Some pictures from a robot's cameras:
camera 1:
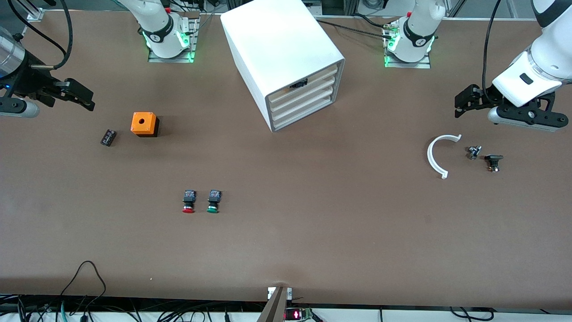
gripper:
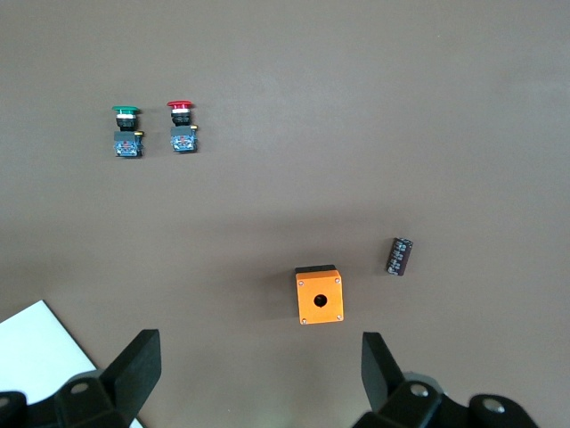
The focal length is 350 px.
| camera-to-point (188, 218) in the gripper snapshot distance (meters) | 0.593 |
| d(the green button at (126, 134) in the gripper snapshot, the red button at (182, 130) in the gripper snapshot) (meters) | 0.087 |
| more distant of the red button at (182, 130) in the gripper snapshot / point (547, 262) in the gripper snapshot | point (547, 262) in the gripper snapshot |
